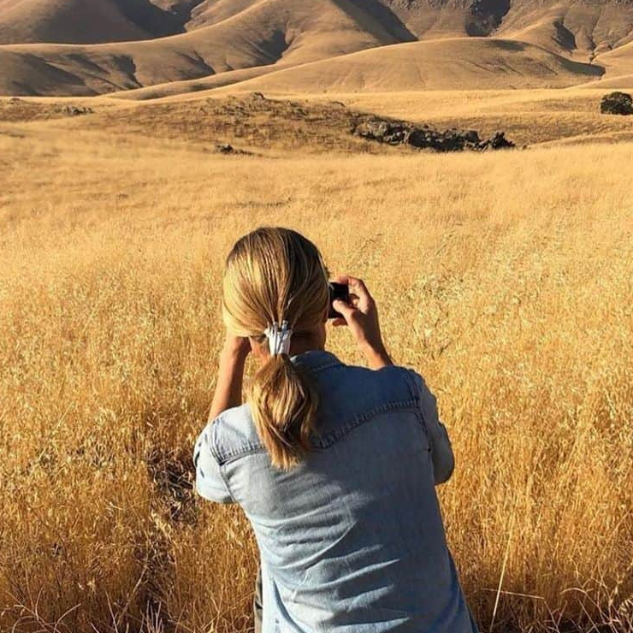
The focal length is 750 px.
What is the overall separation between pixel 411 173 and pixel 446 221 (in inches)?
306

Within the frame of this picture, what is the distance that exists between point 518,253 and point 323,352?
5.53 m

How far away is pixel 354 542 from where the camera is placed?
1.48m

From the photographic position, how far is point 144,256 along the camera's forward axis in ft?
29.9

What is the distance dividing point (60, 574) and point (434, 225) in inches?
341

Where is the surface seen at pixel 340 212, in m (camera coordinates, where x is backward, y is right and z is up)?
(-12.94, 0.43, 1.77)

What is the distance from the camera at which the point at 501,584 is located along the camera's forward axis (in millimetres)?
2453

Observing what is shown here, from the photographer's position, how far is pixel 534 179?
49.9 ft

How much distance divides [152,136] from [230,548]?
2924 centimetres

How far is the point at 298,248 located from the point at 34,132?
101 feet

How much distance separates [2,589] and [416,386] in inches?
68.9

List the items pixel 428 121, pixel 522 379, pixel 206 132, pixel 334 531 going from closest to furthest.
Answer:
pixel 334 531 < pixel 522 379 < pixel 206 132 < pixel 428 121

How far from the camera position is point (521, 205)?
11.9 metres

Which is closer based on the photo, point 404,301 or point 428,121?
point 404,301

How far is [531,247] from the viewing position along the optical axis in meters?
7.58

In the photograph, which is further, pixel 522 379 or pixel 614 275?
pixel 614 275

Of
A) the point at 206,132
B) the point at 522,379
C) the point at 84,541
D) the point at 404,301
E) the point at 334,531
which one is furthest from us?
the point at 206,132

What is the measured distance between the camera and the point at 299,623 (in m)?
1.55

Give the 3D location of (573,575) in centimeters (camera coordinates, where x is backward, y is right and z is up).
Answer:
(-253, 89, -90)

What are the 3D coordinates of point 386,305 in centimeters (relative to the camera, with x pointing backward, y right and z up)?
(-515, 48, 7)

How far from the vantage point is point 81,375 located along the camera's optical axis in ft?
13.7

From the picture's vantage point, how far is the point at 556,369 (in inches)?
149

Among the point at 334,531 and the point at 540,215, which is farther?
the point at 540,215
